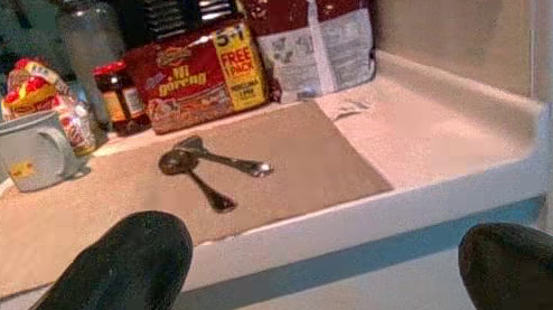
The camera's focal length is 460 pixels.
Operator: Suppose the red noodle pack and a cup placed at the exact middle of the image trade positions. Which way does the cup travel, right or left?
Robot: left
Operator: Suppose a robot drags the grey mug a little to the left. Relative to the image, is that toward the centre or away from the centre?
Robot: away from the centre
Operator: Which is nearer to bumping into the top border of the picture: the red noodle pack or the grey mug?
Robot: the red noodle pack
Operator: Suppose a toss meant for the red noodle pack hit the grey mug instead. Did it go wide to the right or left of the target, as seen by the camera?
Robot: left
